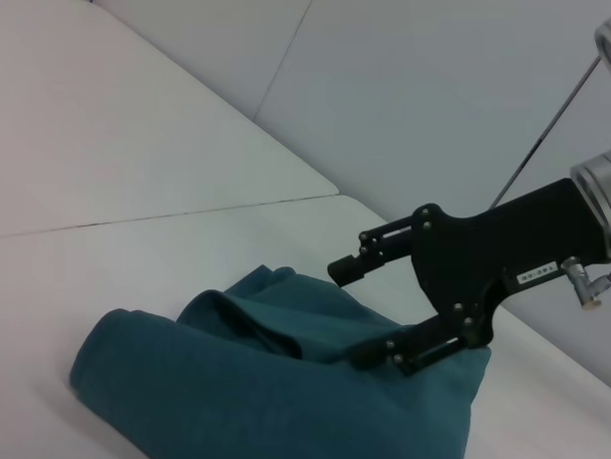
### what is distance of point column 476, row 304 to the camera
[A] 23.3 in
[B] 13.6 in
[B]

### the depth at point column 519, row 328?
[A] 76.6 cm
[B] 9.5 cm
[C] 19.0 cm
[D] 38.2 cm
[A]

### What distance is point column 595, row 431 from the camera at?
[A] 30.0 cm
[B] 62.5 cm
[B]

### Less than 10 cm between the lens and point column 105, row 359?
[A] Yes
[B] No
[B]

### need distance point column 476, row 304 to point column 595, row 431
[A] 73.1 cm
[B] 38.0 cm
[B]

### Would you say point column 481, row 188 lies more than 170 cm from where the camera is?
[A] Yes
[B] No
[B]

